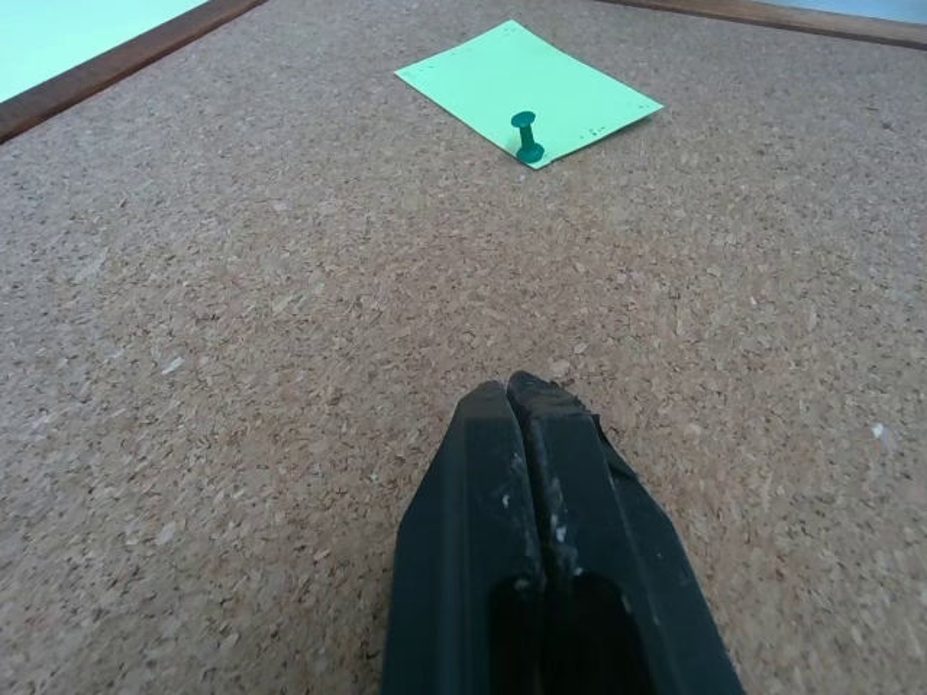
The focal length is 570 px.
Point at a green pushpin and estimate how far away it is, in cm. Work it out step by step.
Location: (526, 136)
Edges: (524, 111), (531, 163)
Span in the image = sqrt((531 - 524)**2 + (163 - 111)**2) = 52 px
Actual span ~ 1.5 cm
Depth = focal length * actual span / span in the image = 570 * 1.5 / 52 = 16.4 cm
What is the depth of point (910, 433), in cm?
10.2
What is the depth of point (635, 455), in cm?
10.0
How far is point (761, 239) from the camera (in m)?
0.137
